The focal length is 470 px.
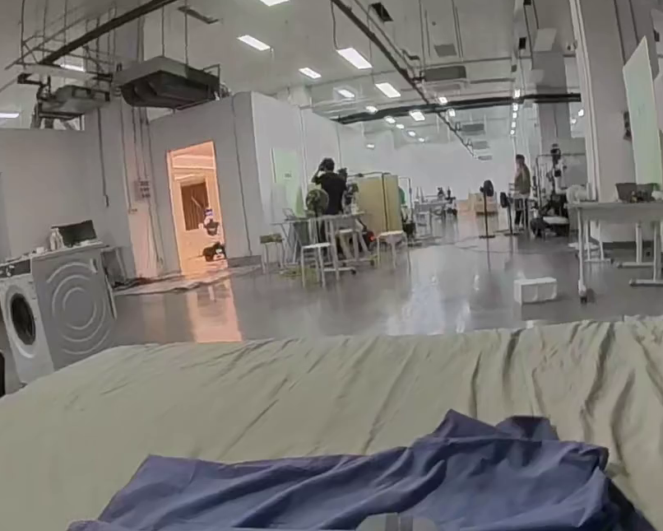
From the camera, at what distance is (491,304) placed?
3.574 metres

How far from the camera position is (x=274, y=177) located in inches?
308.63

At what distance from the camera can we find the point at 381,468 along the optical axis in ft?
1.822

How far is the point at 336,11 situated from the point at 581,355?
773.8cm

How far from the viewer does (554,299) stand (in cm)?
327.6

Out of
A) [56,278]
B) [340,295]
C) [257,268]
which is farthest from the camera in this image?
[257,268]

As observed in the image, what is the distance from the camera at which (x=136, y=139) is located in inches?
315.96

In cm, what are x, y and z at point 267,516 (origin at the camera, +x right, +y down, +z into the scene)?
(-8.2, 28.6, 48.6)

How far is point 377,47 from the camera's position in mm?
7693

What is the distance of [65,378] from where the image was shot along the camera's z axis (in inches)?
48.05

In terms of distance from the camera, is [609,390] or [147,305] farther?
[147,305]

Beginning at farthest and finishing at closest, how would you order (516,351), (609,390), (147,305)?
1. (147,305)
2. (516,351)
3. (609,390)

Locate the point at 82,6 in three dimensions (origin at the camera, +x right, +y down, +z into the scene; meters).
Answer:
(-4.377, -4.485, 6.669)

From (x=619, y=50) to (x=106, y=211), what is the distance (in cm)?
849.4

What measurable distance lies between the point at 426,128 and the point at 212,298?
4646 millimetres

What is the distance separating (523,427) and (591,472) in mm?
147

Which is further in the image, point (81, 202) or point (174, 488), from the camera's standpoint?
point (81, 202)

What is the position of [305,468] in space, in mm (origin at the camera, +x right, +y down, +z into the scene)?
(-40, 265, 578)

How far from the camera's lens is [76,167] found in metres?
7.644

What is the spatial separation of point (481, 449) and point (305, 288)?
195.75 inches

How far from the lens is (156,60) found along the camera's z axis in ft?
21.882

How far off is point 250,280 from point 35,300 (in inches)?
165.43

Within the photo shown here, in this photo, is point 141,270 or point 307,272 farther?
point 141,270
